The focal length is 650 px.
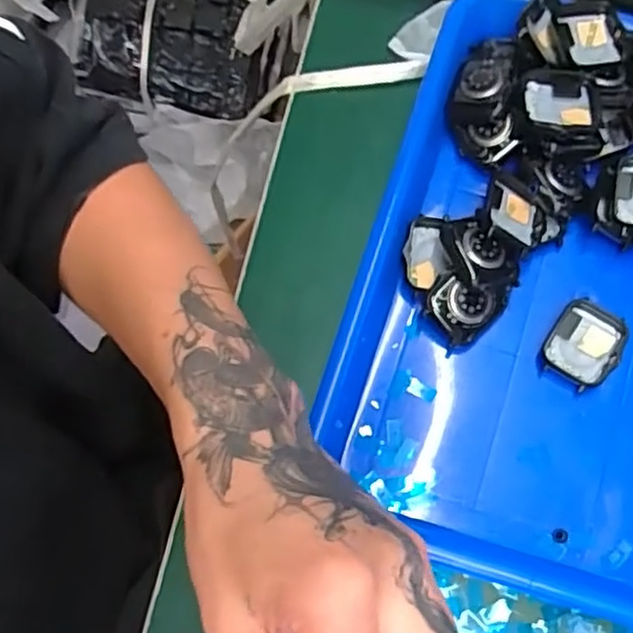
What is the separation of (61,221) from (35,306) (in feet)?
0.139

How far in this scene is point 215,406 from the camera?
23.8cm

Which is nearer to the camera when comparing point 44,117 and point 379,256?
point 44,117

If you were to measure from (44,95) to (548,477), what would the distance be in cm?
30.3

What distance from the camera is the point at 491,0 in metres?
0.413

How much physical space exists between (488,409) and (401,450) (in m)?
0.054

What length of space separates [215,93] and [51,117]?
0.796 m

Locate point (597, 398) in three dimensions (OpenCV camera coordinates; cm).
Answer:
(15.5, 4.7, 34.4)

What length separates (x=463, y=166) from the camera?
0.397 metres

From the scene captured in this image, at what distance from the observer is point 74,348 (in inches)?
14.78

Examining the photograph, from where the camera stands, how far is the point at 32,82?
323 mm

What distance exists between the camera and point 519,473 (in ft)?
1.090

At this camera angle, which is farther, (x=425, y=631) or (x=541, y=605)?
(x=541, y=605)

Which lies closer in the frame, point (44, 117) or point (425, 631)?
point (425, 631)

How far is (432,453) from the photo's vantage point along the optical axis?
33.6cm

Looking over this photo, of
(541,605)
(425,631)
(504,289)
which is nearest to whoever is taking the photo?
(425,631)

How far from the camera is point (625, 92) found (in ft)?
1.250

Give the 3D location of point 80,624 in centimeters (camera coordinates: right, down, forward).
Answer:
(-13.7, 18.2, 36.8)

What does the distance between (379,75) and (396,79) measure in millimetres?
11

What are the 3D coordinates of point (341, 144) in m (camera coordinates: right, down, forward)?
(0.019, -0.101, 0.431)

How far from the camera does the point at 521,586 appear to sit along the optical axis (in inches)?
11.31

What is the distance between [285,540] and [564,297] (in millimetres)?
242

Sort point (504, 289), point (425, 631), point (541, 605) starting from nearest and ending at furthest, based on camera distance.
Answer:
point (425, 631), point (541, 605), point (504, 289)
